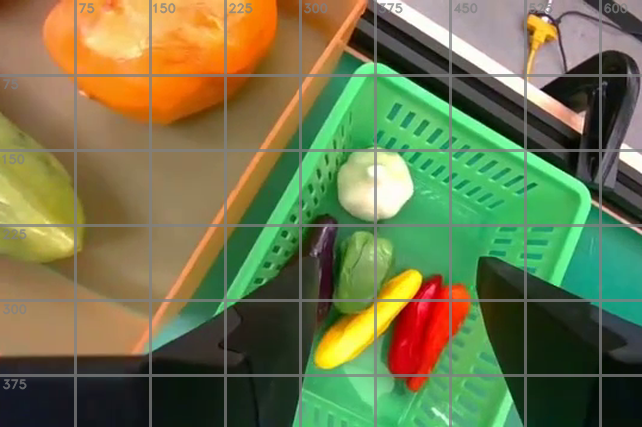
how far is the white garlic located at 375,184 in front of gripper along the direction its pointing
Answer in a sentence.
The fingertips would draw even with the white garlic located at 375,184 after a forward move of 8 centimetres.
